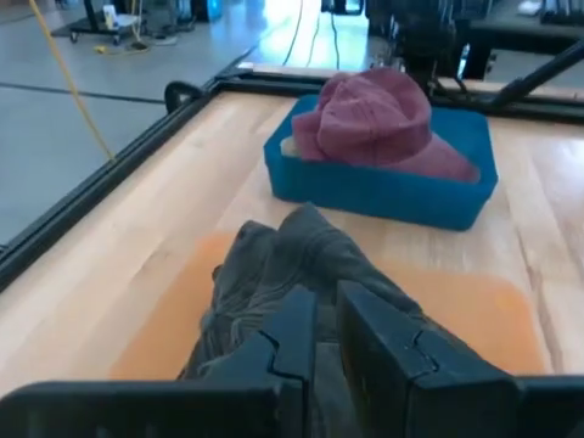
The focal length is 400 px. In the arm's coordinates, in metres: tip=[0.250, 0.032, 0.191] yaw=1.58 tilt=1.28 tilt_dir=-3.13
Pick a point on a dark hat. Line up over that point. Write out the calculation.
Dark hat: at (295, 262)
Where the gripper would land: below the image
Gap right in the image ~ -0.003 m
Gap up in the image ~ 0.125 m
Image right, in the arm's axes = (cos(yaw), sin(yaw)) = (cos(1.58), sin(1.58)) = (-0.009, 1.000)
Image up, in the arm's axes = (-sin(yaw), cos(yaw)) = (-1.000, -0.009)
Move = gap right * image right + gap up * image up = -0.003 * (-0.009, 1.000) + 0.125 * (-1.000, -0.009) = (-0.125, -0.004) m
Target = tip + move = (0.250, 0.032) + (-0.125, -0.004) = (0.125, 0.028) m
Length of the move = sqrt((-0.125)**2 + (-0.004)**2) = 0.125 m
Lined up before moving (within 0.02 m)? 0.125 >= 0.02, so no
